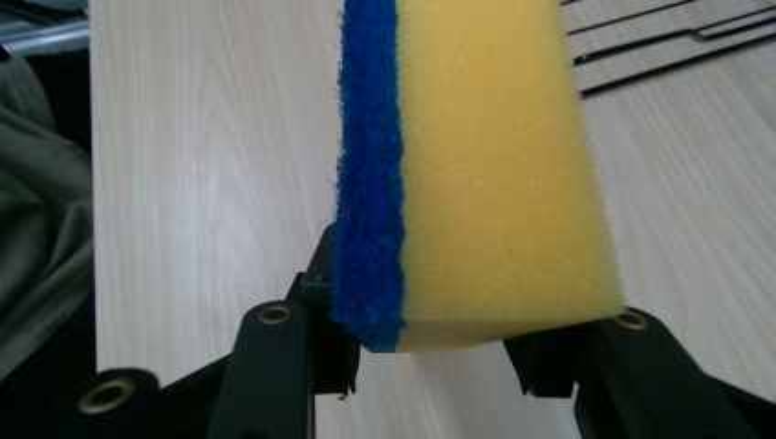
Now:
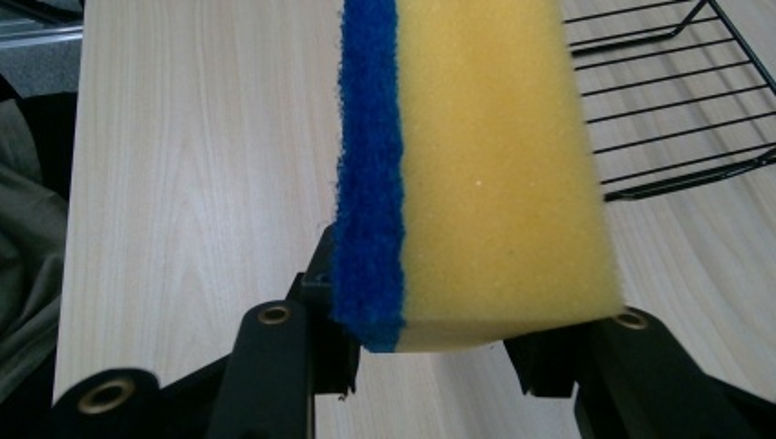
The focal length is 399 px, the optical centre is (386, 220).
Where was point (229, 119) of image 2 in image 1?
[250, 31]
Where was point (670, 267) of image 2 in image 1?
[737, 136]
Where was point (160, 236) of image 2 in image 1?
[190, 148]
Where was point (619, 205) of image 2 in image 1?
[673, 80]
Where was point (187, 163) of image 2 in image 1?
[211, 76]
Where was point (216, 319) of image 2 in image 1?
[259, 222]
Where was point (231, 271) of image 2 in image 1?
[269, 175]
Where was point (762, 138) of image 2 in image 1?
out of view
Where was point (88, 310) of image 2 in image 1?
[123, 224]
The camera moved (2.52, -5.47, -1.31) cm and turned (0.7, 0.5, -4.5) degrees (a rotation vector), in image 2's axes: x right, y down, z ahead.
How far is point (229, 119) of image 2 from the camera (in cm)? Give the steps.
In image 1: (250, 31)
Lens distortion: small
With the camera's turn undone = (250, 31) rotated by (-0.7, -0.5, 4.5) degrees = (262, 26)
Disparity in y = 26 − 119 = -93 px
Pixels from centre = 26 − 220 = -194 px
Depth = (focal length × move down − pixels from centre × move ahead) / disparity = (399 × (-5.47) − (-194) × (-1.31)) / (-93) = (-2182.53 − 254.14) / (-93) = -2436.67 / (-93) = 26.2 cm
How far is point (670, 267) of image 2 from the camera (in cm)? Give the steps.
In image 1: (737, 136)
Lens distortion: small
With the camera's turn undone = (737, 136) rotated by (-0.7, -0.5, 4.5) degrees = (735, 169)
Disparity in y = 169 − 267 = -98 px
Pixels from centre = 169 − 220 = -51 px
Depth = (focal length × move down − pixels from centre × move ahead) / disparity = (399 × (-5.47) − (-51) × (-1.31)) / (-98) = (-2182.53 − 66.81) / (-98) = -2249.34 / (-98) = 23.0 cm
